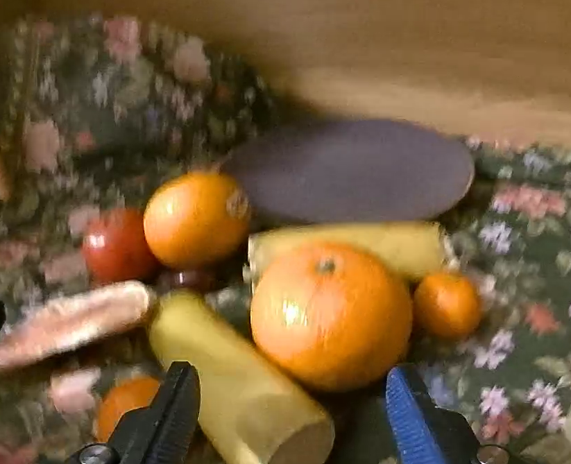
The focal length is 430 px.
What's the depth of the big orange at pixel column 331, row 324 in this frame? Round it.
6 in
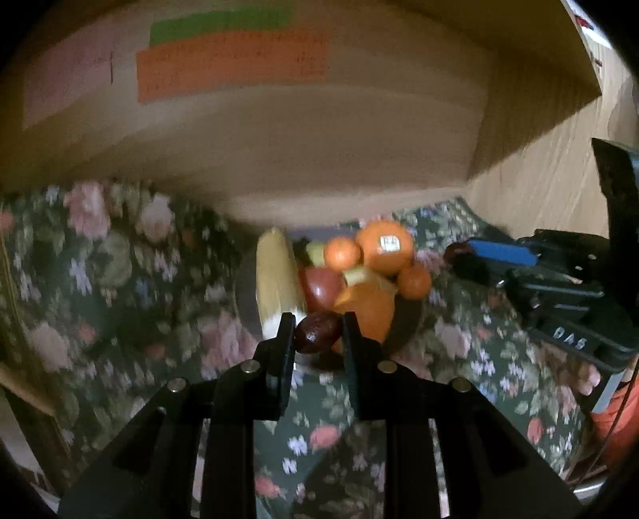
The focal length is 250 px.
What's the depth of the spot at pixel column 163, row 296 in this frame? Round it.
7 in
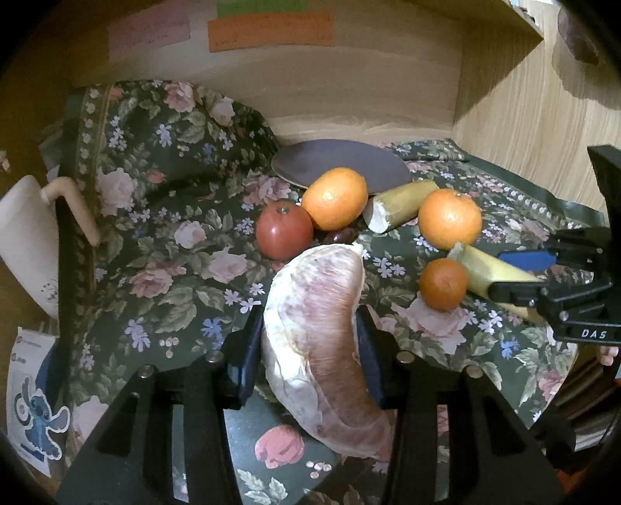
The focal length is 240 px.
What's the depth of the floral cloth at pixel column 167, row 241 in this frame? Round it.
8 in
